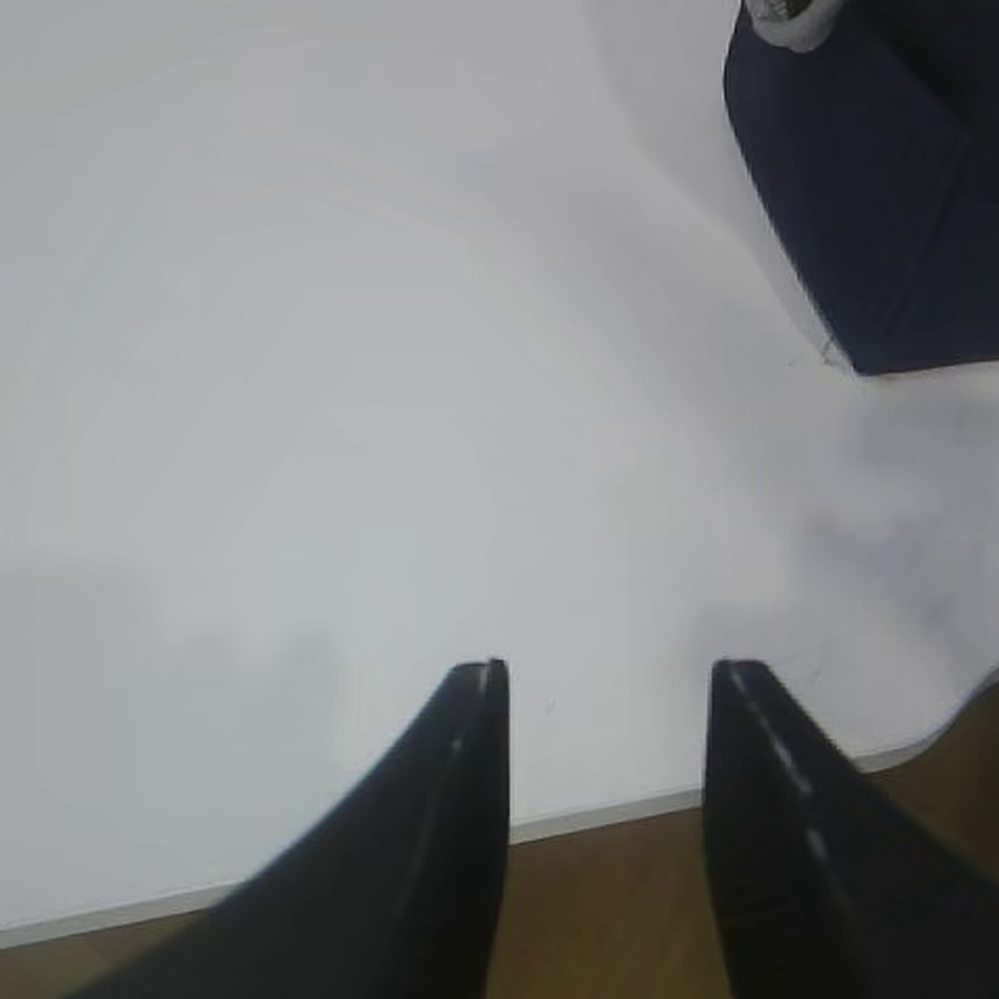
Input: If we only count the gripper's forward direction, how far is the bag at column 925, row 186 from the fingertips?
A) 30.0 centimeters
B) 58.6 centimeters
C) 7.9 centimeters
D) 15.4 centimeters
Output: A
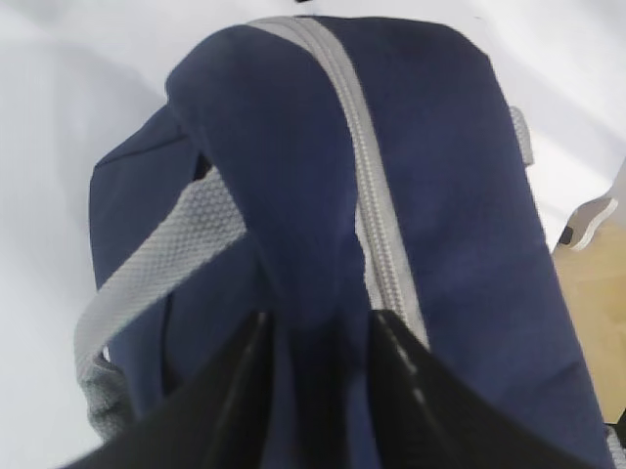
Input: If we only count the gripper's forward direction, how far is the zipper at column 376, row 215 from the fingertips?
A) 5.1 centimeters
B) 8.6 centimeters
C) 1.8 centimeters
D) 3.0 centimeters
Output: C
